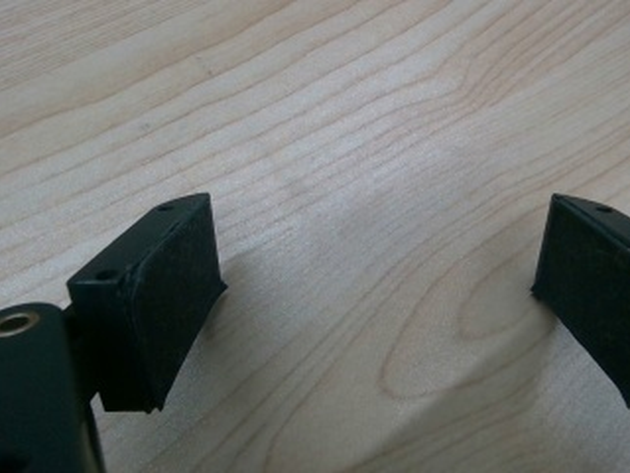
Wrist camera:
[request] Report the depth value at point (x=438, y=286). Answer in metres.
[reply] 0.099 metres
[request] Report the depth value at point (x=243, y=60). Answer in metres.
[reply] 0.132 metres
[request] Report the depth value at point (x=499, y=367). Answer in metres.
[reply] 0.090 metres
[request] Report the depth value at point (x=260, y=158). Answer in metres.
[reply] 0.117 metres
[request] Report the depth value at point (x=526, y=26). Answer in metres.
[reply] 0.132 metres
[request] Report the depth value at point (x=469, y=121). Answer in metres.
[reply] 0.118 metres
